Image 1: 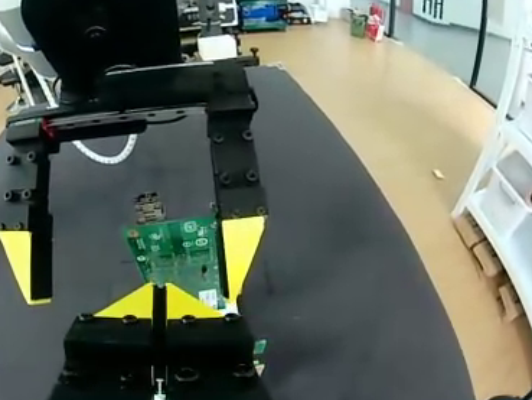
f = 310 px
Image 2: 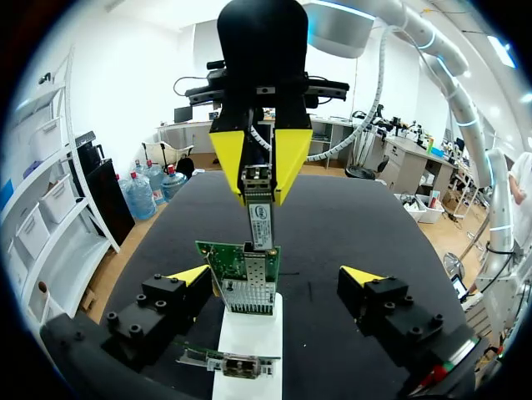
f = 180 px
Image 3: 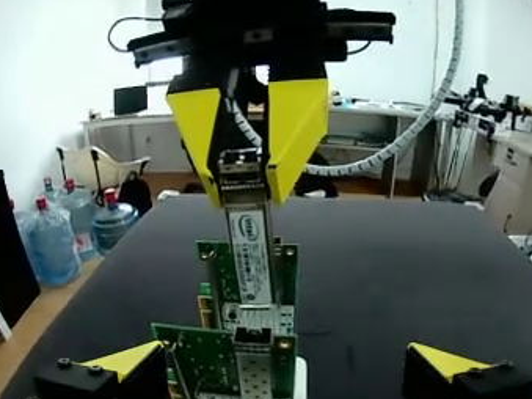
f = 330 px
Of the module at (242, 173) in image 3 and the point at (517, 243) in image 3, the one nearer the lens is the module at (242, 173) in image 3.
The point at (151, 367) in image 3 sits 0.1 m from the camera.
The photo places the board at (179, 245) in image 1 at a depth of 0.2 m.
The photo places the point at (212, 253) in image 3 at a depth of 0.2 m.
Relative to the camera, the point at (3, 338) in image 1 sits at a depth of 0.2 m.
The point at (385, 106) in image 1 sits 2.1 m from the camera.
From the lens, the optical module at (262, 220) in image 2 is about 0.1 m away.
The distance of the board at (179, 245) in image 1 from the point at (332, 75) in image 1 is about 2.6 m.
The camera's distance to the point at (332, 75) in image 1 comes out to 2.4 m.
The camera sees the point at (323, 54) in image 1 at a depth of 2.8 m.
